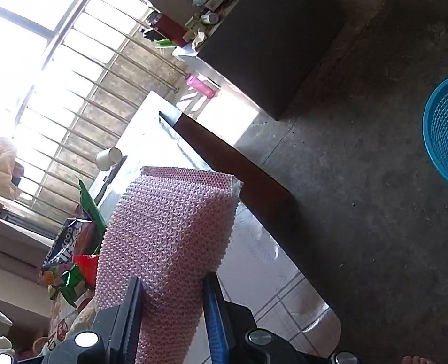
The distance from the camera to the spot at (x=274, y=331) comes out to 17.5 centimeters.
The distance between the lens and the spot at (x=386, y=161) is 68.2 centimeters.
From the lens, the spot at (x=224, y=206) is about 11.8 centimeters away.
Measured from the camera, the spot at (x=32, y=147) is 201.5 centimeters away.
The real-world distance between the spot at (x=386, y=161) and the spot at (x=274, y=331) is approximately 66.4 centimeters.
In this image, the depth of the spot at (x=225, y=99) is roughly 154.6 centimeters.
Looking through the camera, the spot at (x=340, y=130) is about 85.2 centimeters away.
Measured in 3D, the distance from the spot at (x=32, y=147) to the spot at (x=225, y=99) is 165.5 centimeters.
